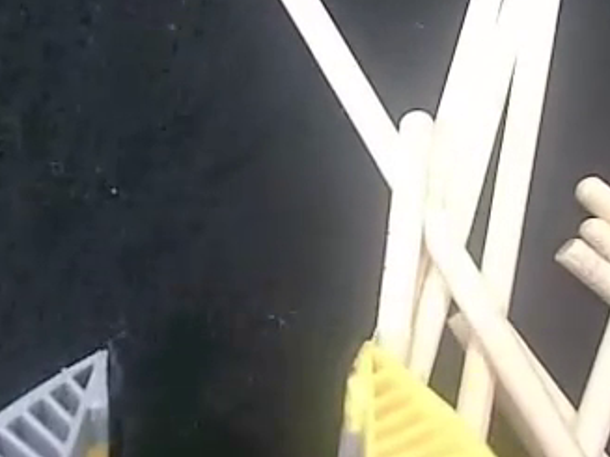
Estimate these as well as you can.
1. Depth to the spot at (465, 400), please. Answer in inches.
Somewhere near 5.8 in.
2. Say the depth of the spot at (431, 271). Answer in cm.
It's roughly 15.1 cm from the lens.
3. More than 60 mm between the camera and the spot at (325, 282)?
Yes
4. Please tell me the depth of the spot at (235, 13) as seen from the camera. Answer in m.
That's 0.159 m.
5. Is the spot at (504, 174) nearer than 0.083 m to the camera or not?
No
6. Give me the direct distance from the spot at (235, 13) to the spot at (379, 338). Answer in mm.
About 65 mm, straight-line.
